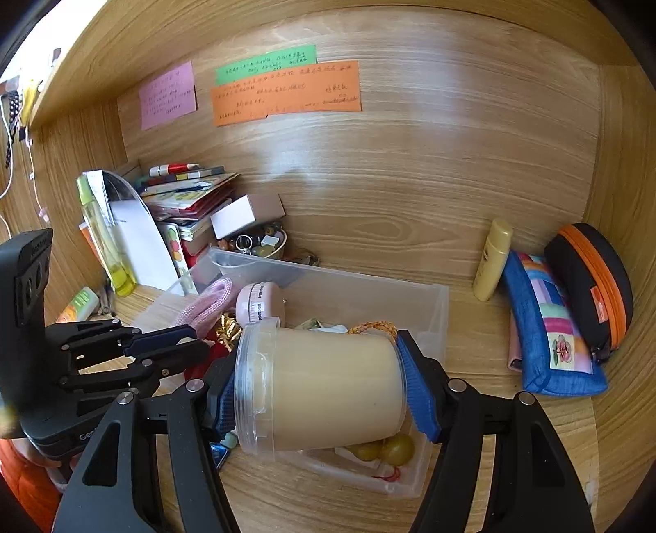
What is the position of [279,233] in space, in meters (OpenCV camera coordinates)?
(-0.060, -0.050, 0.329)

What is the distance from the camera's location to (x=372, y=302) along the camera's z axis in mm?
232

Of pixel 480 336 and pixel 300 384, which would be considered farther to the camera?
pixel 480 336

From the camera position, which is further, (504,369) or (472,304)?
(472,304)

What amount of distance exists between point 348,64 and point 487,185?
8.36 inches

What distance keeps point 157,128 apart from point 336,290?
0.410 meters

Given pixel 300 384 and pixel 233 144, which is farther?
pixel 233 144

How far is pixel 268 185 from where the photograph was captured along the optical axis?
0.334 metres

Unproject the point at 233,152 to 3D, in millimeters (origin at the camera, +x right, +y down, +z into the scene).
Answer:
(-130, -170, 317)

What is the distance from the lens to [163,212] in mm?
267

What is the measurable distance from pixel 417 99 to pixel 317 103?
0.115 m

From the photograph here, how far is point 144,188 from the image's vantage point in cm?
31.2

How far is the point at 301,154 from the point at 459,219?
0.214 metres

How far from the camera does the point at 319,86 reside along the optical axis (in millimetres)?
235

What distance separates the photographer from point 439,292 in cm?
19.6

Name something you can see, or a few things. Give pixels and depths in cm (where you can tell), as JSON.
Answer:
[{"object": "yellow tube", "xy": [492, 258], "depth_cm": 24.3}, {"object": "clear lid", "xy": [257, 389]}, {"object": "black-orange case", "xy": [591, 279]}, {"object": "blue pouch", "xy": [550, 324]}]

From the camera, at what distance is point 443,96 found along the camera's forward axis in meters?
0.202

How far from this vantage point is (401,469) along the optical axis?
5.34 inches
